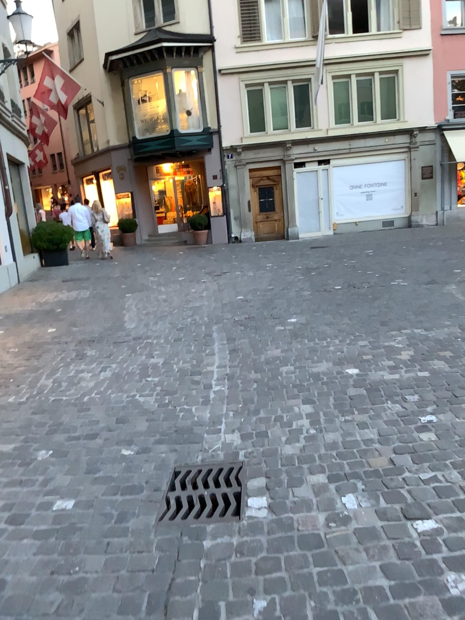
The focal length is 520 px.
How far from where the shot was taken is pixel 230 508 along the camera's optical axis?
90.9 inches

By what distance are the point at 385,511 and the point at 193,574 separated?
82 centimetres

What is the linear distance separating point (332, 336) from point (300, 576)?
3035mm

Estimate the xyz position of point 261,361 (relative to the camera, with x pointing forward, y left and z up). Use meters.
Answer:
(4.29, -0.25, -0.48)

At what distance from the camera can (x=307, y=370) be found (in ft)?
12.9

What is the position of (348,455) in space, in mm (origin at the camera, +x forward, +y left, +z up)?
(2621, -595, -771)

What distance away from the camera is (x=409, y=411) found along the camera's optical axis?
3.02 m

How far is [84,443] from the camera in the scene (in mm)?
3020

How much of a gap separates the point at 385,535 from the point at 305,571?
36cm

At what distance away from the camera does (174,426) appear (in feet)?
10.5

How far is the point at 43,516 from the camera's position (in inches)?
91.0

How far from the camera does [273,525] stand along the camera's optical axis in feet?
6.98

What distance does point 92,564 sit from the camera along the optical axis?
1.98 m

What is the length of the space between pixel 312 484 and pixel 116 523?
895mm

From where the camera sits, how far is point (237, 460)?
9.03 feet

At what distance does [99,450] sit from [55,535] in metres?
0.77

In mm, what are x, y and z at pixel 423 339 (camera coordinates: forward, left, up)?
(4277, -1591, -297)
